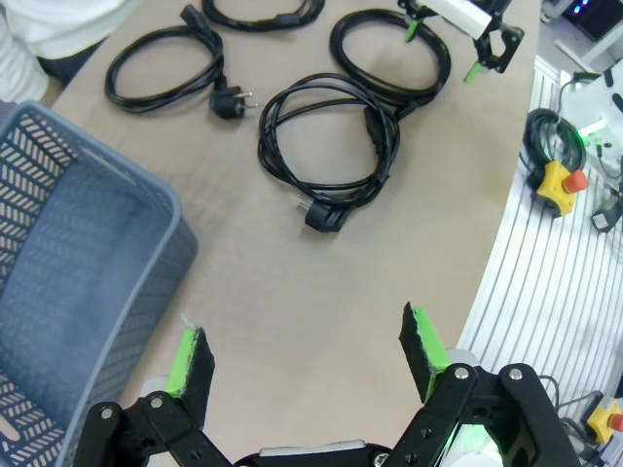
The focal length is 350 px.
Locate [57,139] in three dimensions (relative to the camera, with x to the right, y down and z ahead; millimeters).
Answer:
(-269, -105, 295)

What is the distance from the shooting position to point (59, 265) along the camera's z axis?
334 millimetres

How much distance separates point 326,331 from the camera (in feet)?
1.175

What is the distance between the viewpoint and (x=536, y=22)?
1.648 feet

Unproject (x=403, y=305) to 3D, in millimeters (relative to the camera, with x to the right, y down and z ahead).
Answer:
(99, 73, 372)

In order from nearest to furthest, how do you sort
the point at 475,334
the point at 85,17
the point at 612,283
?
1. the point at 85,17
2. the point at 475,334
3. the point at 612,283

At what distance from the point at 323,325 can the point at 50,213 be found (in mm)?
348

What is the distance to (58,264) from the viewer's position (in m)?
0.334

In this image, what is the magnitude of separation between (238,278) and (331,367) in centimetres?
13.3

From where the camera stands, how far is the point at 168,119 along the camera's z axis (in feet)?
1.247

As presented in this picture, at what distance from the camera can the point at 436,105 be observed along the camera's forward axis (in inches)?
16.72

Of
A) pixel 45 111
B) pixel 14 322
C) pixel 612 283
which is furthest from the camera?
pixel 612 283

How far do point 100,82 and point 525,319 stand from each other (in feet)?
2.510

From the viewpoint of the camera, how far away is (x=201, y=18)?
38.2cm

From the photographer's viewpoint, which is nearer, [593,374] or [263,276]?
[263,276]

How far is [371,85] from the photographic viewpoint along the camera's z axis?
0.405 m

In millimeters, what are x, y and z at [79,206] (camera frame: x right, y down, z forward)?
(-271, -38, 348)

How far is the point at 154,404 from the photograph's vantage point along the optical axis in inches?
3.50

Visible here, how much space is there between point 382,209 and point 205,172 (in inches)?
7.88

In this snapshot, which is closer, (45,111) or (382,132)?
(45,111)

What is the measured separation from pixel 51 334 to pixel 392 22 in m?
0.611

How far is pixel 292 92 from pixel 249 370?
30.9 centimetres

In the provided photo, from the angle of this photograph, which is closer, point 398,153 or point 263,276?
point 263,276
